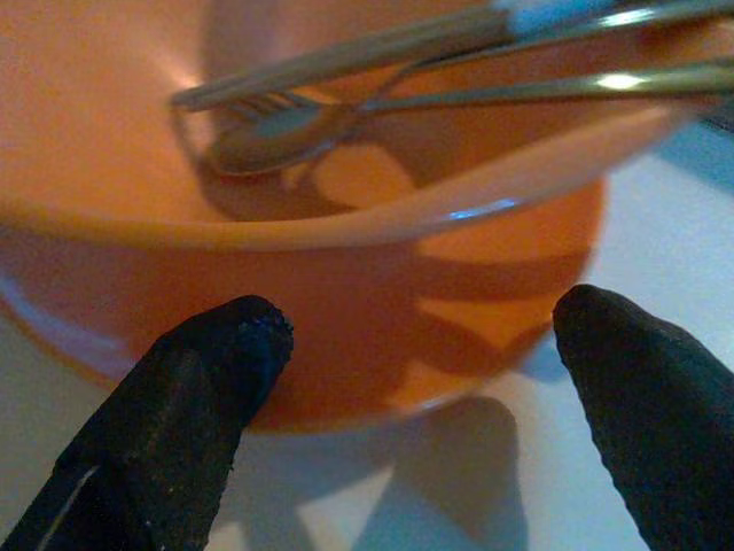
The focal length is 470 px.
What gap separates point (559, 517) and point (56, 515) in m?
0.09

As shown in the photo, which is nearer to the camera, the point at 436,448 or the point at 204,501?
the point at 204,501

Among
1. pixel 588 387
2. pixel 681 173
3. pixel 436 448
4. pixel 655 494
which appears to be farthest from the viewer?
pixel 681 173

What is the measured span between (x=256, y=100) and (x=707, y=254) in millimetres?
147

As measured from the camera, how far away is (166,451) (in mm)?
63

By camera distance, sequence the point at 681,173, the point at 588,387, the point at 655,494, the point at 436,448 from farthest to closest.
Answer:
the point at 681,173, the point at 436,448, the point at 588,387, the point at 655,494

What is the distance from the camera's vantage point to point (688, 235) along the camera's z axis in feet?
0.50

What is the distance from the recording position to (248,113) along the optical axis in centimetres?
14.0

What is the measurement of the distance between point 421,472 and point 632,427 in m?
0.05

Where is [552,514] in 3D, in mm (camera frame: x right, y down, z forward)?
(40, 51, 101)

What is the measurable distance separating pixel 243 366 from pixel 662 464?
0.07 m

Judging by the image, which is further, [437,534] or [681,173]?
[681,173]

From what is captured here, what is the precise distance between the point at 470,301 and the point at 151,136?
10.3 cm

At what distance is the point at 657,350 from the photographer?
7.1 cm

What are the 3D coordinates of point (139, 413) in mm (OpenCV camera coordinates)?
(-31, 18, 63)

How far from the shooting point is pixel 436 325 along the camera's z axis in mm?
115

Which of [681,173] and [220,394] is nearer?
[220,394]

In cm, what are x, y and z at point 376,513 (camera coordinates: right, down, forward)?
(0.1, 5.2, 10.2)

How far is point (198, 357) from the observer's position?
0.07 meters

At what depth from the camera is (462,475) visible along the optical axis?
107 millimetres

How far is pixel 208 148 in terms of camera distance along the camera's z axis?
0.14 meters

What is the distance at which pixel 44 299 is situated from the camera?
0.09m

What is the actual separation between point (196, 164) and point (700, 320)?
0.15m
